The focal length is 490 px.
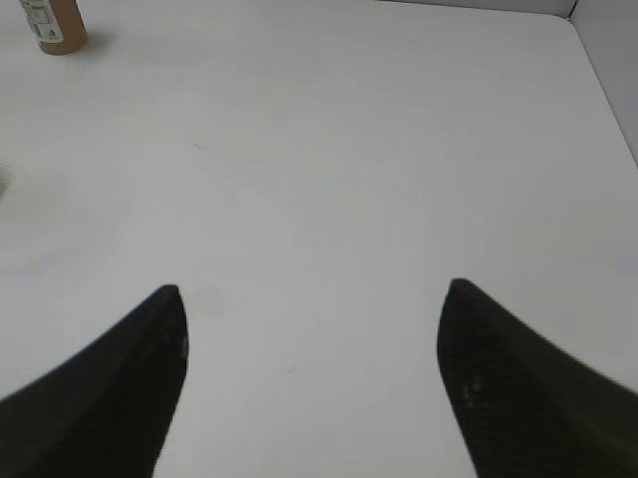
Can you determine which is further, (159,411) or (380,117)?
(380,117)

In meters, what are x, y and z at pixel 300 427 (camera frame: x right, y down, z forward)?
(-0.013, 0.127, 0.302)

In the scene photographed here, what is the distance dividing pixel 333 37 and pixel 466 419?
522 mm

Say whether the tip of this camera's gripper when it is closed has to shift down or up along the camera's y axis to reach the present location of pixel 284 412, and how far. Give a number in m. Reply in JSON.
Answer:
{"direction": "down", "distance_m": 0.095}

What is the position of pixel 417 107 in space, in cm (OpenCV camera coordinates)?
(9.7, -11.5, 49.4)

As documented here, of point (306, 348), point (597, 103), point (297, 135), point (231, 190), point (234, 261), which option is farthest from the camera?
point (597, 103)

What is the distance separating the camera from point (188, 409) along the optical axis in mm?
306

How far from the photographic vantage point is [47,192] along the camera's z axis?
40.7cm

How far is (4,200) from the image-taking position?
40.0cm

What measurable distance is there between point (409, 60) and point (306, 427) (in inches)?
15.85

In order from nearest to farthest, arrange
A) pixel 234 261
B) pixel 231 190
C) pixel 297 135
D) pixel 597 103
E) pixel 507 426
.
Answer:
1. pixel 507 426
2. pixel 234 261
3. pixel 231 190
4. pixel 297 135
5. pixel 597 103

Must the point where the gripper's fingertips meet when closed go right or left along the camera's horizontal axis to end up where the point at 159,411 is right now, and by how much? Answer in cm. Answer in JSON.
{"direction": "left", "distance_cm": 3.2}

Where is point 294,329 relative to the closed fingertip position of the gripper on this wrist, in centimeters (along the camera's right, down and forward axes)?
(-1.7, 5.0, 22.0)

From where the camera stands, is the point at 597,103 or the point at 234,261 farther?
the point at 597,103

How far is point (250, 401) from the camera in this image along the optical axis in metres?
0.311

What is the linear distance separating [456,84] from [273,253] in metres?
0.284

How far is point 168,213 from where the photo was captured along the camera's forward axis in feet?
1.308

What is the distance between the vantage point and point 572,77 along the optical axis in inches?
21.03

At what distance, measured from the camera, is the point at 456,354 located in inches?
4.37

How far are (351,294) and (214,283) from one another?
0.101 m

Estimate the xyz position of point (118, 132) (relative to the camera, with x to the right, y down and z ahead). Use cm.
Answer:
(-18.7, -8.1, 45.4)

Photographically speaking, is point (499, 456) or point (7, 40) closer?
point (499, 456)

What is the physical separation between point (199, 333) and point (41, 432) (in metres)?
0.283

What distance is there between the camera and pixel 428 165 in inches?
17.49

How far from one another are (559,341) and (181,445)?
260 mm

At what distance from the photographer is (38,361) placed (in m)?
0.320

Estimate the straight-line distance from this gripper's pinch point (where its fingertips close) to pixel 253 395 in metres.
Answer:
0.214
